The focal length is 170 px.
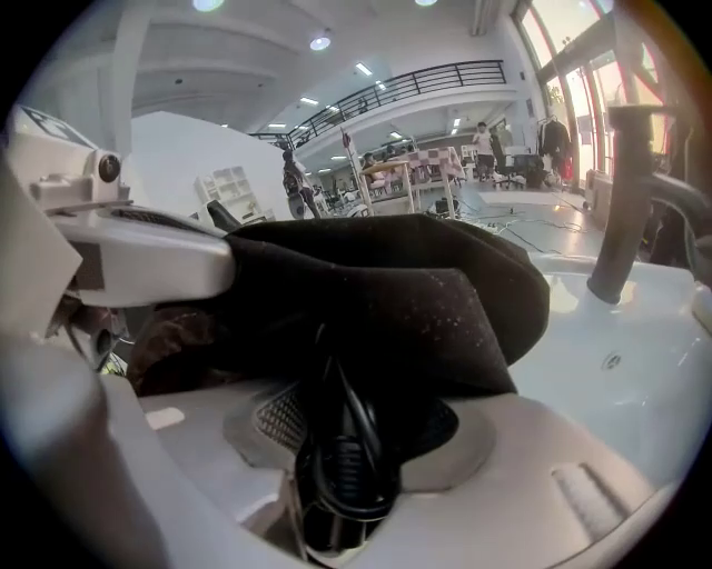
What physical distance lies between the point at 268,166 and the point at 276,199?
87.9 centimetres

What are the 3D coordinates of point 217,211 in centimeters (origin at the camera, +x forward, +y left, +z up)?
(123.3, 128.5, 67.2)

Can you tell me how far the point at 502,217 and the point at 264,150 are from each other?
4876 millimetres

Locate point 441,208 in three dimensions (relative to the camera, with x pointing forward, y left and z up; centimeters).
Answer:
(179.7, -103.1, 91.0)

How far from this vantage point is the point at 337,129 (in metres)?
4.314

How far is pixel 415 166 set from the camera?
4.099 ft

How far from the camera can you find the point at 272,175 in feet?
11.118

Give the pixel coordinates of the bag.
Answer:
(424, 300)

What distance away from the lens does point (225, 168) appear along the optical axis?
240.9 cm

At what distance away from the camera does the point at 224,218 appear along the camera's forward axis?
4.297 ft

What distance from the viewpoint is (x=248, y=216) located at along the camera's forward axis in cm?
297.9

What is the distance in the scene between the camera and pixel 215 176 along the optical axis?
225.5 cm

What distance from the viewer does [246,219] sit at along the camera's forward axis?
116.28 inches
